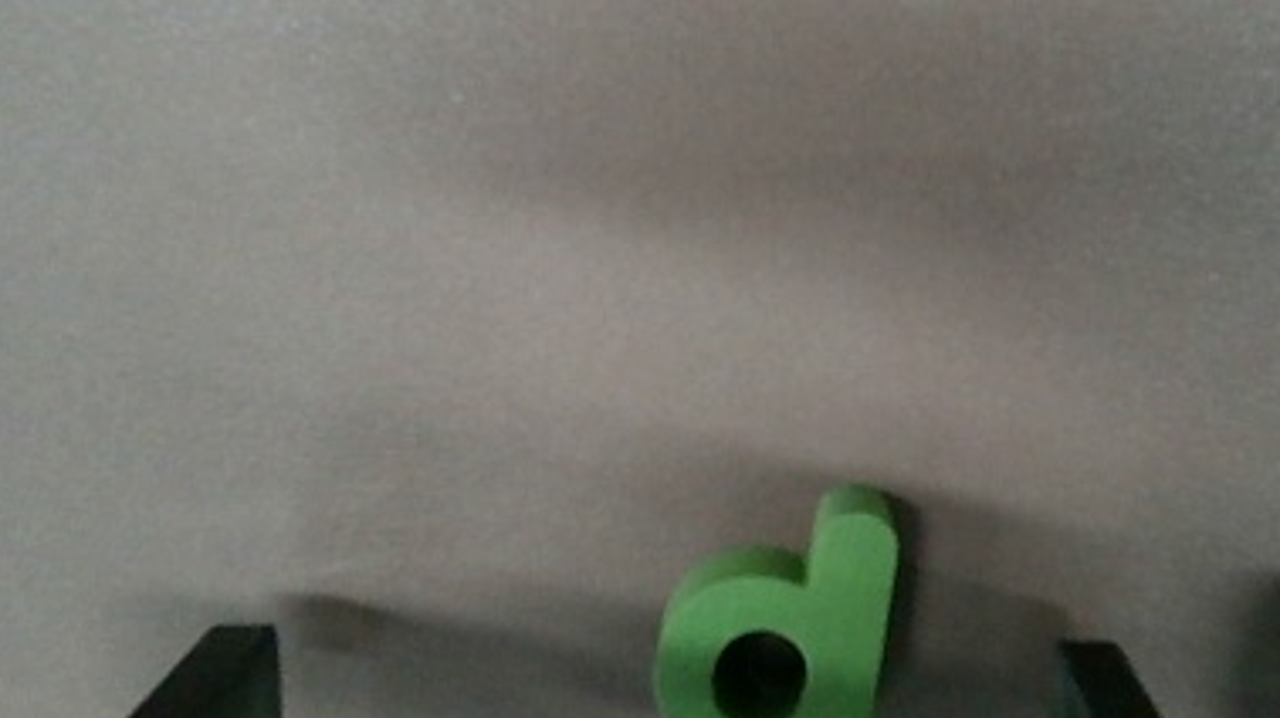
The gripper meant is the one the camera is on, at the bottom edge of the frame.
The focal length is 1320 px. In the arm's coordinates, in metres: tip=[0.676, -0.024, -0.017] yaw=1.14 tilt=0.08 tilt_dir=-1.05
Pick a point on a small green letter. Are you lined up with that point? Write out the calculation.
Small green letter: pixel (773, 645)
Spot straight below the gripper: (666, 700)
Error right in the picture ≈ 0.014 m
Error up in the picture ≈ 0.014 m
Picture right, in the arm's axes = (cos(yaw), sin(yaw)) = (cos(1.14), sin(1.14)) = (0.418, 0.909)
Picture up, in the arm's axes = (-sin(yaw), cos(yaw)) = (-0.909, 0.418)
Move = error right * picture right + error up * picture up = 0.014 * (0.418, 0.909) + 0.014 * (-0.909, 0.418) = (-0.007, 0.019) m
Target = tip + move = (0.676, -0.024) + (-0.007, 0.019) = (0.669, -0.005) m
Length of the move = sqrt((-0.007)^2 + 0.019^2) = 0.02025 m
Lined up (within 0.02 m)? 0.02025 >= 0.02, so no
